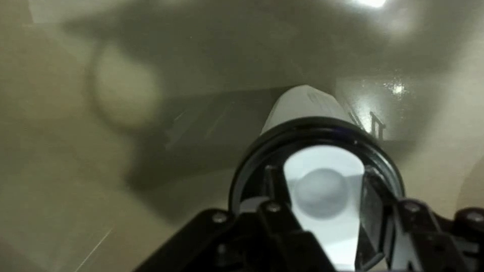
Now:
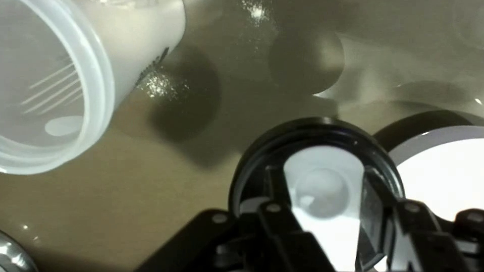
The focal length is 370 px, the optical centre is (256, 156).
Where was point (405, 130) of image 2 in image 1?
out of view
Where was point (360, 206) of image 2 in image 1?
moved
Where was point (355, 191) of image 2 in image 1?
moved
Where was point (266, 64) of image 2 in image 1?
[413, 128]
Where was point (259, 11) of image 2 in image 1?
[400, 88]
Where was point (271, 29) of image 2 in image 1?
[413, 99]
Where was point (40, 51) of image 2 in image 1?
hidden
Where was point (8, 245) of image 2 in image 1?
out of view
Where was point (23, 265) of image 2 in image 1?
out of view
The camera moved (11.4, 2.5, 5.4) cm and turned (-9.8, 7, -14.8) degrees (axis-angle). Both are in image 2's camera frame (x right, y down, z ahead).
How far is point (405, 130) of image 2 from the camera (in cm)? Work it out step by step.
Match in image 1: out of view, so can't triangulate
Depth by eye ≈ 34.7 cm
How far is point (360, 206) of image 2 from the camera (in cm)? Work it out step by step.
Match in image 1: it moved, so can't triangulate
Depth by eye ≈ 16.9 cm
